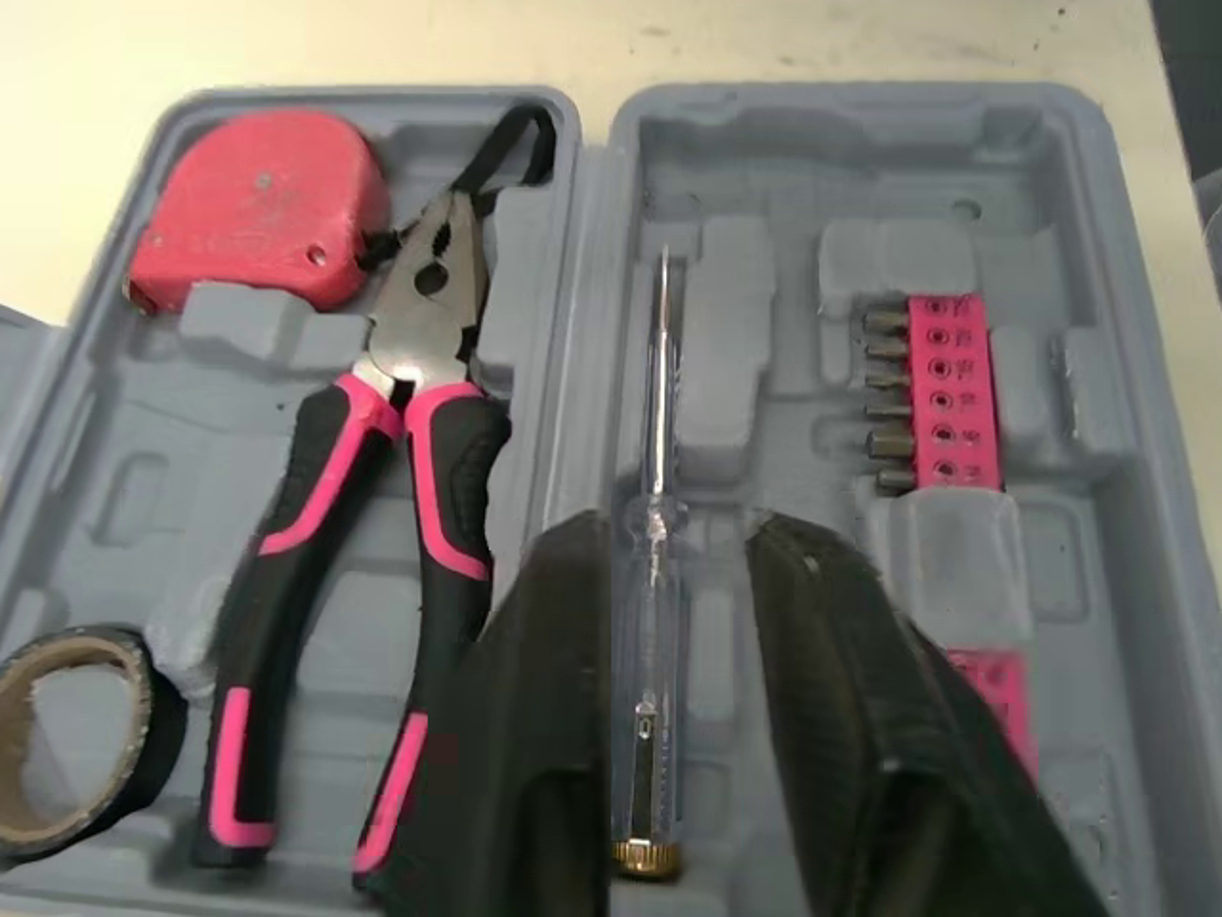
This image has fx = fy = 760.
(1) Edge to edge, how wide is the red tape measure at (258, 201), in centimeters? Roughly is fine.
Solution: 6 centimeters
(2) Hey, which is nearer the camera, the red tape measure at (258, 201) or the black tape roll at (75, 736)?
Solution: The black tape roll, it seems.
